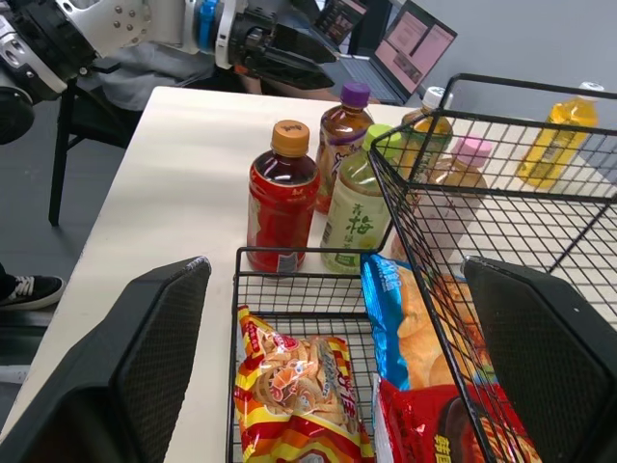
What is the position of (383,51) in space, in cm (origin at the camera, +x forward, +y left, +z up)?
(120.1, -23.1, 58.1)

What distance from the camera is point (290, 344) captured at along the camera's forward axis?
255 millimetres

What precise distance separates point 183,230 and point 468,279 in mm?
354

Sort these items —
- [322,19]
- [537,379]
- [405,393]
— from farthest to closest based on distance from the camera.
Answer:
[322,19] > [405,393] > [537,379]

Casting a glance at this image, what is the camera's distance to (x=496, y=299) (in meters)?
0.09

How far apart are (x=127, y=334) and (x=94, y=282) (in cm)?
33.1

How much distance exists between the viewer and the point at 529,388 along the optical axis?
0.243 ft

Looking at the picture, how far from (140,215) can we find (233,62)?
0.631 feet

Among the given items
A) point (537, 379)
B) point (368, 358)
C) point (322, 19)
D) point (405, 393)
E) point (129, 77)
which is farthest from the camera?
point (322, 19)

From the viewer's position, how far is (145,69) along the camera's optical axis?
3.356 feet

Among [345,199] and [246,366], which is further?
[345,199]

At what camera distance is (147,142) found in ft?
1.70

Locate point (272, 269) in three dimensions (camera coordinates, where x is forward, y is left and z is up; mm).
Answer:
(359, 37, -35)

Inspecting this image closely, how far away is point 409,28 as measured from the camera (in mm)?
1118

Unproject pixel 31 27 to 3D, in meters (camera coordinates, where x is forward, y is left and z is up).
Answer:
(0.293, 0.219, 0.161)

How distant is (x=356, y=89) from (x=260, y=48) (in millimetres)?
99

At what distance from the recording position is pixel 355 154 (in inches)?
13.33

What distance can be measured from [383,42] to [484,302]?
51.10 inches

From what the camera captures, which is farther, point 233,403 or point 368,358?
point 368,358

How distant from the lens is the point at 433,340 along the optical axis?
0.821ft

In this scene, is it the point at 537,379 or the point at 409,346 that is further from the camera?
the point at 409,346

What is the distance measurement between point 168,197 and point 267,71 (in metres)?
0.19

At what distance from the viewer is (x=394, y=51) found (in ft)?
3.77
